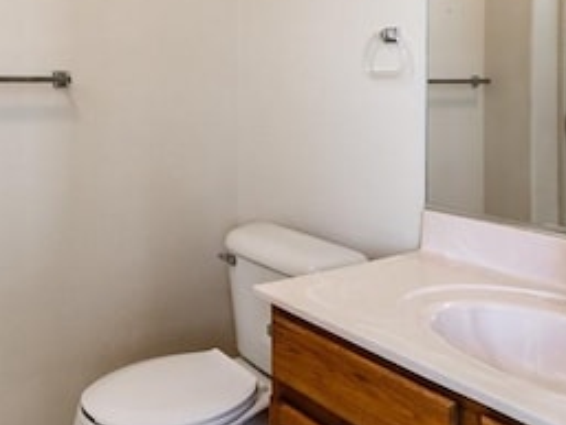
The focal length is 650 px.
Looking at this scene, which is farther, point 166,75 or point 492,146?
point 166,75

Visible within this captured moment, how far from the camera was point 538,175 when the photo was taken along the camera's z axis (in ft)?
4.73

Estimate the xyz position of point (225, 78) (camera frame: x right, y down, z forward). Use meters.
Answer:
(-0.20, -0.46, 2.16)

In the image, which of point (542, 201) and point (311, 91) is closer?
point (542, 201)

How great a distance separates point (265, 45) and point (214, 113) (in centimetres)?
29

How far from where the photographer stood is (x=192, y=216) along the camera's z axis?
84.7 inches

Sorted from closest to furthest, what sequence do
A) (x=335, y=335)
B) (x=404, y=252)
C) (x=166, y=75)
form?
(x=335, y=335) → (x=404, y=252) → (x=166, y=75)

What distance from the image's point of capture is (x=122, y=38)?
189 cm

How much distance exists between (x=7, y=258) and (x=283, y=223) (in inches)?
32.7

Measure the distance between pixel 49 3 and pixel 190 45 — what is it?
1.61 ft

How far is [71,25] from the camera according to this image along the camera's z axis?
5.82 ft

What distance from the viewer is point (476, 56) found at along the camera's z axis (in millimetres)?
1511

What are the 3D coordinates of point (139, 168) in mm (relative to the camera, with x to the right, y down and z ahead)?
(-457, -143, 2000)

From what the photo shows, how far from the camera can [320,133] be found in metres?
1.90

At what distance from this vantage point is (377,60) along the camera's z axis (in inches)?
66.7

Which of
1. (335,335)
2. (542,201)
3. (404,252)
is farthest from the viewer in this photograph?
(404,252)

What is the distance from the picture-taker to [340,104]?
1.82 m

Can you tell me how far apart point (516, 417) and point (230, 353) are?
4.81 ft

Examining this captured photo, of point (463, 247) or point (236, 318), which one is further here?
point (236, 318)

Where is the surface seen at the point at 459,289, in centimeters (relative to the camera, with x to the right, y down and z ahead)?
(34, 14, 137)

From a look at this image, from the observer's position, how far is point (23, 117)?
68.4 inches

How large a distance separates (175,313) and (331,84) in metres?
0.91

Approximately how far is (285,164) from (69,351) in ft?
2.84
